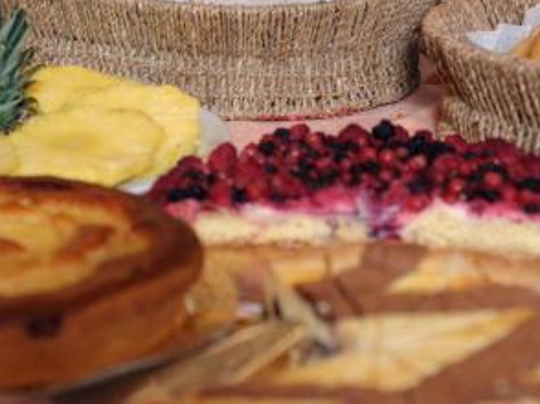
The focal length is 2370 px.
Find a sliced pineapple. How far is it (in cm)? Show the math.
Location: (87, 145)
Opposite edges: (13, 145), (158, 144)
Span in pixels = √((158 - 13)² + (145 - 144)²) = 145 px
Physical span ≈ 9.0 cm
Distance from the camera = focal length · physical span / span in pixels = 2370 · 9.0 / 145 = 147.1 cm
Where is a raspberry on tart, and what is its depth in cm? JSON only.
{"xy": [382, 191], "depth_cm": 137.2}
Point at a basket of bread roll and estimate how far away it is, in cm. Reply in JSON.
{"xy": [230, 11], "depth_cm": 159.0}
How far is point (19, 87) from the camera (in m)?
1.539
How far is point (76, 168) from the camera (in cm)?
143.3
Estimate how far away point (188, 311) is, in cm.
124.8
